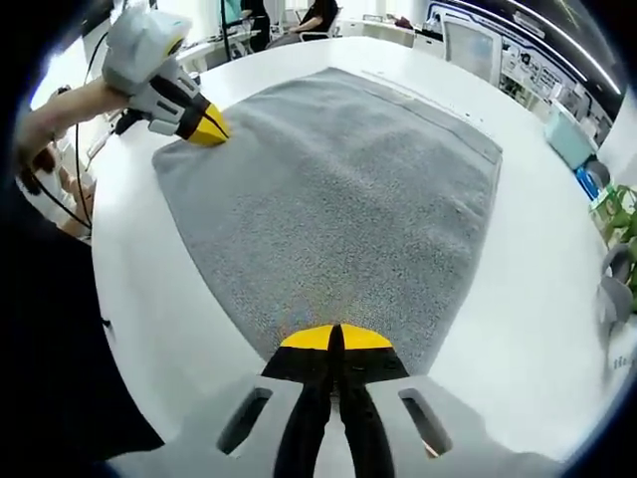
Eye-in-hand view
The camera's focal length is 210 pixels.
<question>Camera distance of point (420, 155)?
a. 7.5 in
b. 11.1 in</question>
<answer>a</answer>
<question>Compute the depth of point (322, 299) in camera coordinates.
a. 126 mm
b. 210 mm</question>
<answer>a</answer>
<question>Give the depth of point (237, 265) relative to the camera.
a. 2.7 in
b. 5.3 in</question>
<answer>b</answer>
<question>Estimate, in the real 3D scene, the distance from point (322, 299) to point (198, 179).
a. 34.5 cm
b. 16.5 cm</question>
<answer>b</answer>
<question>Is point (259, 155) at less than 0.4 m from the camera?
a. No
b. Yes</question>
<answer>b</answer>
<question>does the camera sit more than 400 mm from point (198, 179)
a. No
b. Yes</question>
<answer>a</answer>
